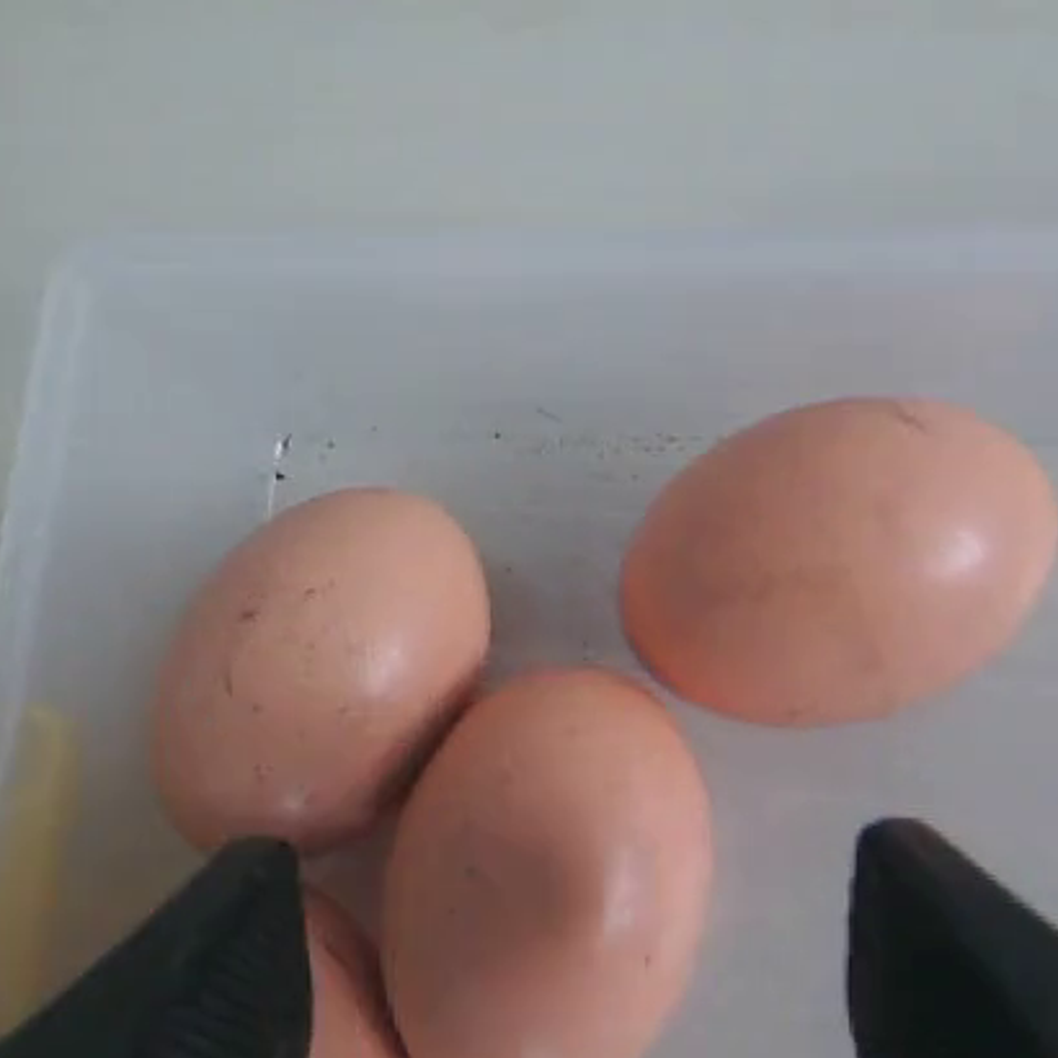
The brown egg seen at (x=852, y=553) is how far from the camera, in m?
approx. 0.154 m
What's the grasp width for the brown egg seen at (x=852, y=553), in m?
approx. 0.057 m
